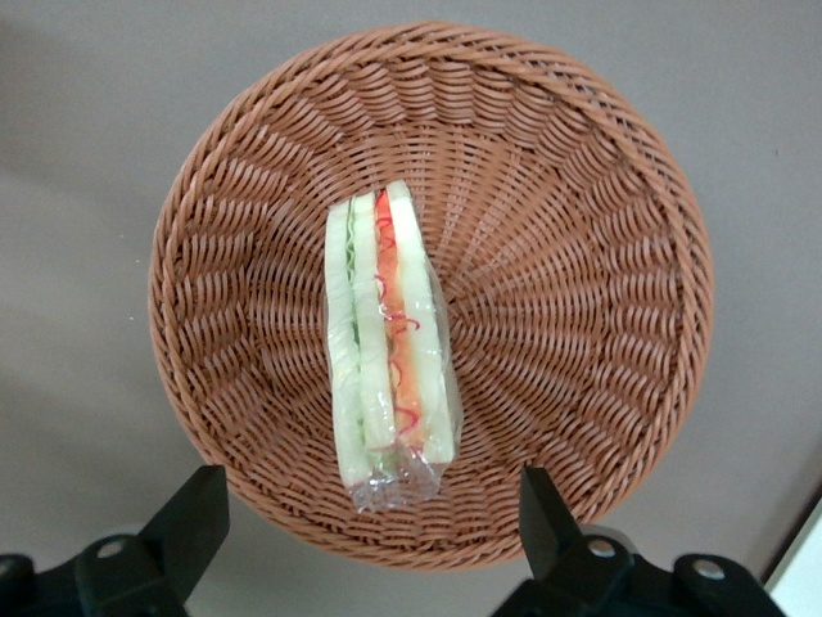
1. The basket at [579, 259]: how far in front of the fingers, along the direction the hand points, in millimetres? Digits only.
131
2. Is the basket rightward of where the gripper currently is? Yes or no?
Yes
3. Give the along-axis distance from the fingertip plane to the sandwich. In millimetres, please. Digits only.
58
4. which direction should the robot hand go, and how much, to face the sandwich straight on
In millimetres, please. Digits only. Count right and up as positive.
+1, +31
